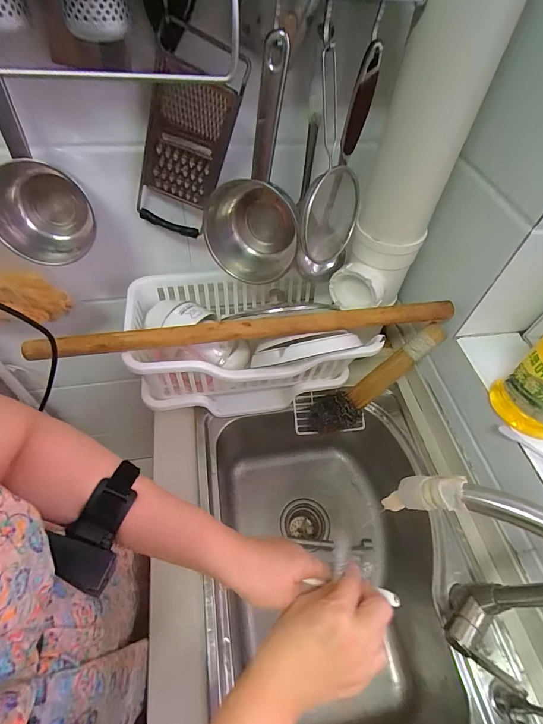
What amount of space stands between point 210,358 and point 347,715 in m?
0.664

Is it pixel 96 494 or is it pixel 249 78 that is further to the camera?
pixel 249 78

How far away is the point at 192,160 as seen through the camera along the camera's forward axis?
524 millimetres

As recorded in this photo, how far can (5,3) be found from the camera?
34.9 centimetres

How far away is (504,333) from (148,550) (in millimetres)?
657

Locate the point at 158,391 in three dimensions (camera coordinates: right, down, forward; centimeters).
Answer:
(-21.1, 5.5, 65.7)

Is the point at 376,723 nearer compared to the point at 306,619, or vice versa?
the point at 306,619

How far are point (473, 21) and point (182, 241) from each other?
1.636 ft

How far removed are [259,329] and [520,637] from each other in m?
0.609

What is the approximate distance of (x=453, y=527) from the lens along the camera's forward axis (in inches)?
23.68

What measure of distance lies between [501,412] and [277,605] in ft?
1.422

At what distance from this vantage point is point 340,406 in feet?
2.200

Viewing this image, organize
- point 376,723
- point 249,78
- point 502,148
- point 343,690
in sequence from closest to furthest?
1. point 343,690
2. point 249,78
3. point 502,148
4. point 376,723

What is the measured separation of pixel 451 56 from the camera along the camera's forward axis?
1.326 ft

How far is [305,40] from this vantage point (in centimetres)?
45.4

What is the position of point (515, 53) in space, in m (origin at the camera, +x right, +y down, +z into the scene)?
(0.277, -0.349, 0.399)

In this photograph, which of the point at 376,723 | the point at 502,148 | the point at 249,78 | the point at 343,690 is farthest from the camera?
the point at 376,723

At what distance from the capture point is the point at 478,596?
475mm

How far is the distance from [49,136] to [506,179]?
66.1 centimetres

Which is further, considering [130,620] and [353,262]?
[353,262]

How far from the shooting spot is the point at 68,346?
53.9cm

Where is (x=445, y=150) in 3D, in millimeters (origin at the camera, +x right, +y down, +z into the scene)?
(243, -296, 491)

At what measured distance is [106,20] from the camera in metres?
0.364
